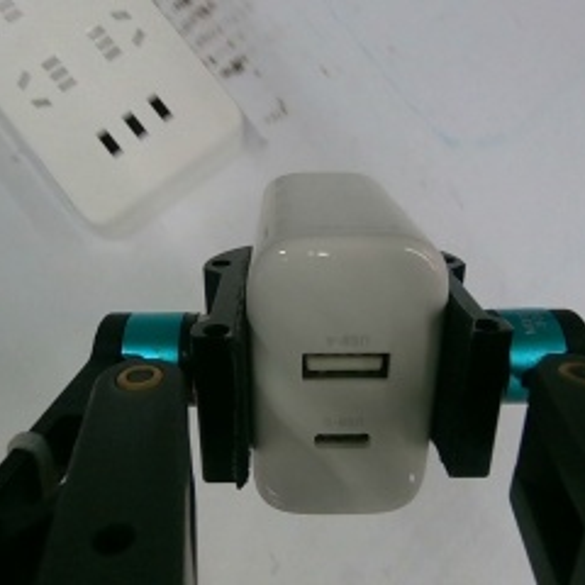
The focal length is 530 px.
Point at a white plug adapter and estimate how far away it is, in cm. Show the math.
Position in the image: (347, 286)
Edges: (252, 343), (439, 343)
Apparent size = 439 − 252 = 187 px
True size ≈ 3.1 cm
Depth = focal length × true size ÷ apparent size = 530 × 3.1 ÷ 187 = 8.8 cm
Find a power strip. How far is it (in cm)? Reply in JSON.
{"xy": [118, 108], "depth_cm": 23.9}
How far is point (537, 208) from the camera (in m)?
0.278
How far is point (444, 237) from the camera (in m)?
0.272
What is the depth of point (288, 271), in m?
0.082
